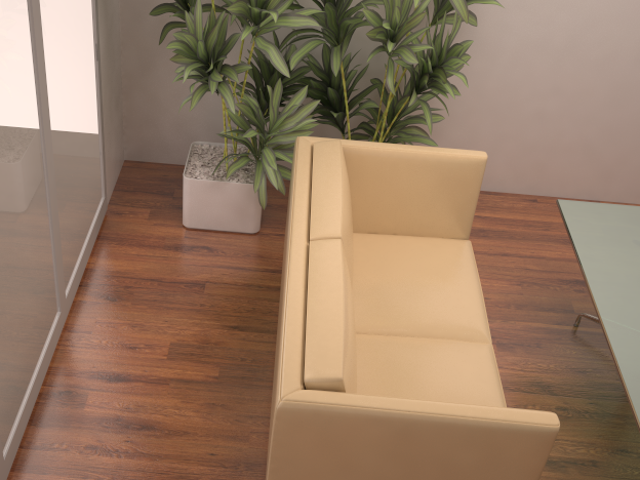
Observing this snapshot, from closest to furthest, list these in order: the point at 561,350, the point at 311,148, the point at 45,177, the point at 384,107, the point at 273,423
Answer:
the point at 273,423, the point at 45,177, the point at 311,148, the point at 561,350, the point at 384,107

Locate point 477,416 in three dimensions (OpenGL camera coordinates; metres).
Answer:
(0.48, -0.54, -2.75)

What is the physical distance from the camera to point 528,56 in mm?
5146

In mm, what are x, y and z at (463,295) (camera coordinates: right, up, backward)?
(604, -241, -3917)

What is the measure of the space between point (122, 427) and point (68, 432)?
0.22 meters

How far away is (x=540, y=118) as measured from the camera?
5.34 meters

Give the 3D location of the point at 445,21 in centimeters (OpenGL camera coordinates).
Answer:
(58, 102, -450)

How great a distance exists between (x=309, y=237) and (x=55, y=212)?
1.12 meters

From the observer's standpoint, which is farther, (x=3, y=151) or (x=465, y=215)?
(x=465, y=215)

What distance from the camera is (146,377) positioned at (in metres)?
3.88

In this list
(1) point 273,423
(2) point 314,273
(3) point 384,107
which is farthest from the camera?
(3) point 384,107

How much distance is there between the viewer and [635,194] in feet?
18.4

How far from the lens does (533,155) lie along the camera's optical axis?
5462mm

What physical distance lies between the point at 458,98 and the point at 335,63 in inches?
44.5

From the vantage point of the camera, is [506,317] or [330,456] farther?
[506,317]

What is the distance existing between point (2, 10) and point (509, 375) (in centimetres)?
262

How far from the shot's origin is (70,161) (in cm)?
403

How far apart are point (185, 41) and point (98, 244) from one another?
3.78 feet

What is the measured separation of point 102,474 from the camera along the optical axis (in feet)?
11.1

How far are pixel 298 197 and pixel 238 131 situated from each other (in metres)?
0.97

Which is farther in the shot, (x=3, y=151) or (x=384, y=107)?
(x=384, y=107)

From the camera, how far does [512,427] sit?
2.75 m

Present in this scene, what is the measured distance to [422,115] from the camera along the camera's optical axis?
506 centimetres
